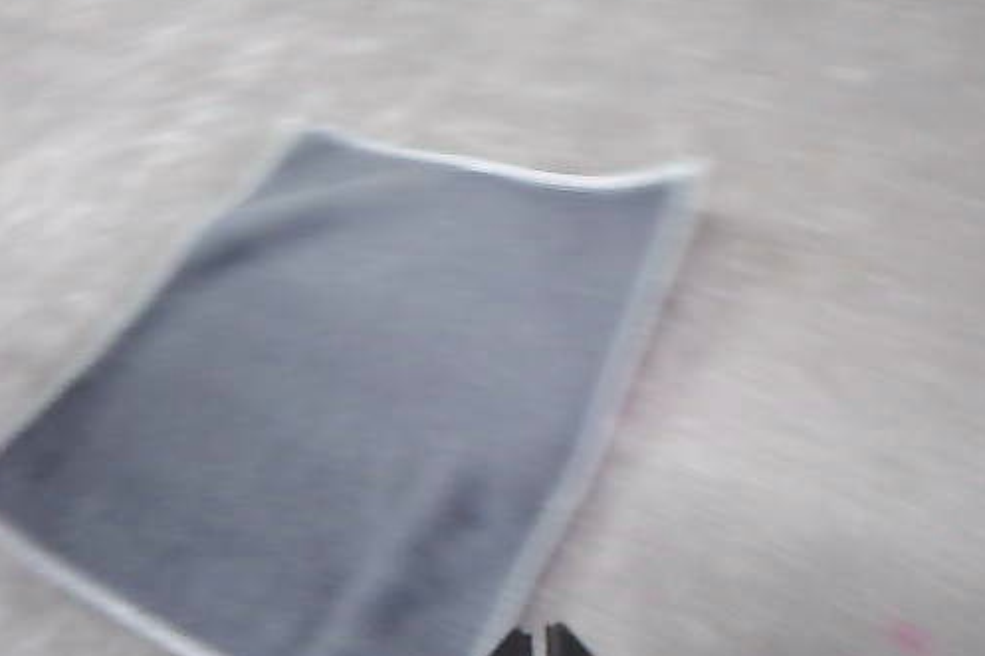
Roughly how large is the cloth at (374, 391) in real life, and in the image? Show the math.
Physical span: about 25.7 cm
Opposite edges: (161, 645), (559, 174)
Span in the image = sqrt((559 - 161)^2 + (645 - 174)^2) = 617 px
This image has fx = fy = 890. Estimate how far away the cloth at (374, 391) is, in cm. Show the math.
Depth = focal length * physical span / span in the image = 890 * 25.7 / 617 = 37.1 cm
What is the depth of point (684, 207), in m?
0.387
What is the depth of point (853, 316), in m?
0.342
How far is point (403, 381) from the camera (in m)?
0.358
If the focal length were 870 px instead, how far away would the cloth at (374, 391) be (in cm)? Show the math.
Depth = focal length * physical span / span in the image = 870 * 25.7 / 617 = 36.2 cm
